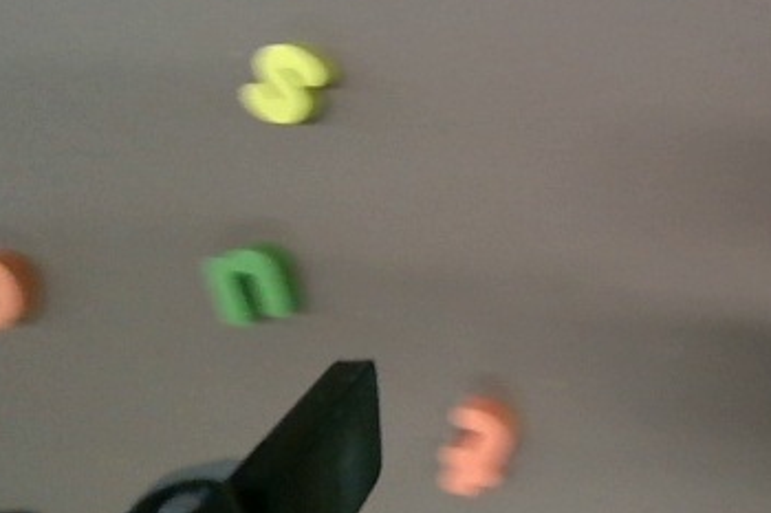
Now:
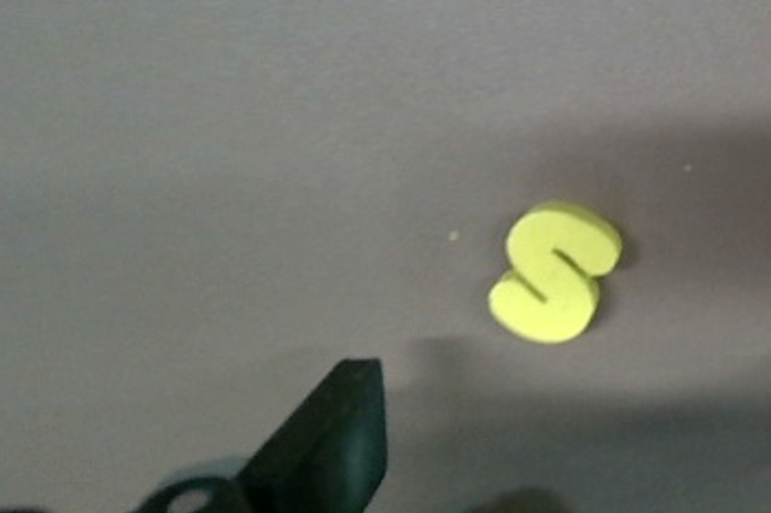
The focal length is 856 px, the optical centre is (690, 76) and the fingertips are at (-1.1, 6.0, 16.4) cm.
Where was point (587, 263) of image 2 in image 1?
[310, 78]
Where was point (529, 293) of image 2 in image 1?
[266, 92]
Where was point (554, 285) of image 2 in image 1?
[284, 89]
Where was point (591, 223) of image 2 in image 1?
[314, 54]
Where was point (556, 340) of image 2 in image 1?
[283, 122]
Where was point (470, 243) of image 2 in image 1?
[231, 58]
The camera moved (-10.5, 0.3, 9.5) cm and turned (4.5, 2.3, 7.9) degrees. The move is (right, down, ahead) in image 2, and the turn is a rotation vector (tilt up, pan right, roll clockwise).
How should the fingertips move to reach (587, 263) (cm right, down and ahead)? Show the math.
Match in image 1: (310, 78)
Lens distortion: small
Without the rotation = (310, 78) rotated by (-4.5, -2.3, -7.9) degrees = (275, 202)
Disparity in x = 275 - 587 = -312 px
Pixels from centre = 275 - 690 = -415 px
Depth = (focal length × move right - pixels from centre × move ahead) / disparity = (856 × (-10.5) - (-415) × 9.5) / (-312) = (-8988 - (-3942.5)) / (-312) = -5045.5 / (-312) = 16.2 cm
Right of the camera = (x - centre x) × depth / focal length = (587 - 690) × 16.2 / 856 = -1.9 cm
Down from the camera = (y - centre y) × depth / focal length = (263 - 76) × 16.2 / 856 = 3.5 cm
From the fingertips = (right, down, depth) - fingertips = (-1.9, 3.5, 16.2) - (-1.1, 6.0, 16.4) = (-0.8, -2.5, -0.2) cm
Is that point where the fingertips would close? no
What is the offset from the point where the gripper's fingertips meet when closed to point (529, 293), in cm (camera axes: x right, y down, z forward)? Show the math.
Match in image 1: (266, 92)
Lens distortion: small
Without the rotation = (266, 92) rotated by (-4.5, -2.3, -7.9) degrees = (230, 223)
Disparity in x = 230 - 529 = -299 px
Pixels from centre = 230 - 690 = -460 px
Depth = (focal length × move right - pixels from centre × move ahead) / disparity = (856 × (-10.5) - (-460) × 9.5) / (-299) = (-8988 - (-4370)) / (-299) = -4618 / (-299) = 15.4 cm
Right of the camera = (x - centre x) × depth / focal length = (529 - 690) × 15.4 / 856 = -2.9 cm
Down from the camera = (y - centre y) × depth / focal length = (293 - 76) × 15.4 / 856 = 3.9 cm
From the fingertips = (right, down, depth) - fingertips = (-2.9, 3.9, 15.4) - (-1.1, 6.0, 16.4) = (-1.8, -2.1, -1.0) cm
Is that point where the fingertips would close? no
